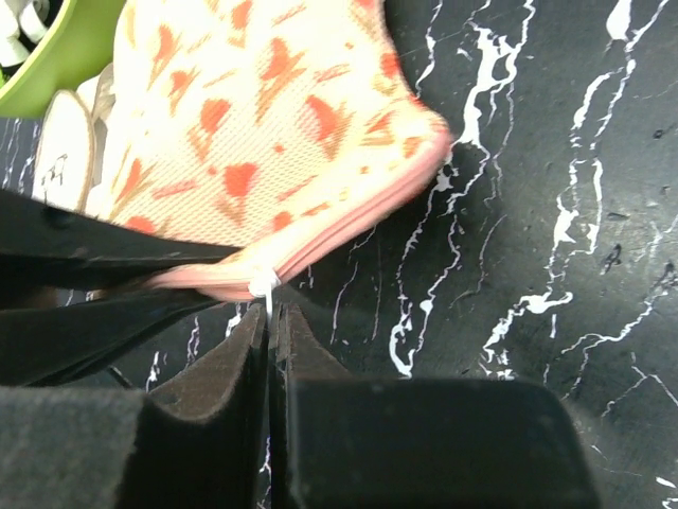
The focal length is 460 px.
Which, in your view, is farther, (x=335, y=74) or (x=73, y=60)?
(x=73, y=60)

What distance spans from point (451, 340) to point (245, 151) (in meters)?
0.149

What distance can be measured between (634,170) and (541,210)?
0.132ft

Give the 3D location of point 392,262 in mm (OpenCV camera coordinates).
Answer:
(31, 5, 274)

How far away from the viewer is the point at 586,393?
8.56 inches

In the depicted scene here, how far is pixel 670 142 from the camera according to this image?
0.210m

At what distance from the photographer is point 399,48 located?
0.283 m

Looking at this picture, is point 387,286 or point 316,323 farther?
point 316,323

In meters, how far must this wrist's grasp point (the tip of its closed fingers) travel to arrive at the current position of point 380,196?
0.058

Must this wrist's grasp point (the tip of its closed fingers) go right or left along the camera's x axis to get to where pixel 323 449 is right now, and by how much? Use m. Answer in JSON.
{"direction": "right", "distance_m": 0.021}

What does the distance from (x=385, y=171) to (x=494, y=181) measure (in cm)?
9.7

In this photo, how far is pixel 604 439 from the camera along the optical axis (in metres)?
0.213

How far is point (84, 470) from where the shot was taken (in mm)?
28

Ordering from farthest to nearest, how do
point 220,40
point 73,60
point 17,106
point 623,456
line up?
1. point 17,106
2. point 73,60
3. point 220,40
4. point 623,456

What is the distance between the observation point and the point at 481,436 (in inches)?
1.28

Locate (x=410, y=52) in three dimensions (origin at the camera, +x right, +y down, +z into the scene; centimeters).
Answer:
(4.2, -12.0, 27.9)

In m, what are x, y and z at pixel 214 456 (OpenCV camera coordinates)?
(-0.013, 0.022, 0.048)

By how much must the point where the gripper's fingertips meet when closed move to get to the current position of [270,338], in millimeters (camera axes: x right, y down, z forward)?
(5, 2, -35)

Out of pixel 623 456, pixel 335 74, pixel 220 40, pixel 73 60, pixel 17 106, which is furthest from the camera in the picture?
pixel 17 106

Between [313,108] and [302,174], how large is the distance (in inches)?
1.51

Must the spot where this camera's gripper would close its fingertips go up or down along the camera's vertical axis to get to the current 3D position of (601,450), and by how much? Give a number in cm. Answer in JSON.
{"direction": "down", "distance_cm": 6.8}

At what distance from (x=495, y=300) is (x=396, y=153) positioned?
4.11 inches

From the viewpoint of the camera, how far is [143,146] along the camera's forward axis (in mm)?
240

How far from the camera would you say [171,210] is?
215 mm

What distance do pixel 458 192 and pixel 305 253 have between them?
129 mm

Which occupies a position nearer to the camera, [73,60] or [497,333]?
[497,333]

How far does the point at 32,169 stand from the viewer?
54.3 cm
